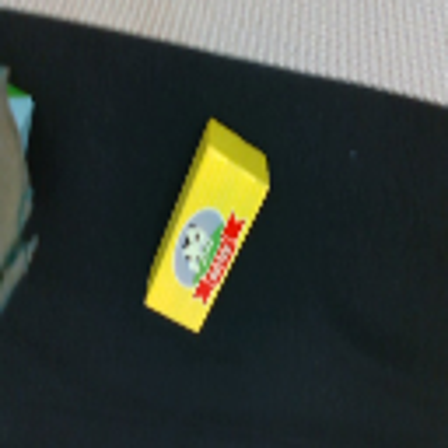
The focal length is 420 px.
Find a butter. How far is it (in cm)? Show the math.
Pixel: (225, 187)
Endpoints: (172, 212), (241, 240)
Span in the image = sqrt((241 - 172)^2 + (240 - 212)^2) = 74 px
Real span: about 3.7 cm
Depth = focal length * real span / span in the image = 420 * 3.7 / 74 = 21.0 cm
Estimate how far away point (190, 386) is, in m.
0.298
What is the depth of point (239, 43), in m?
0.192
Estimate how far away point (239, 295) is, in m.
0.262
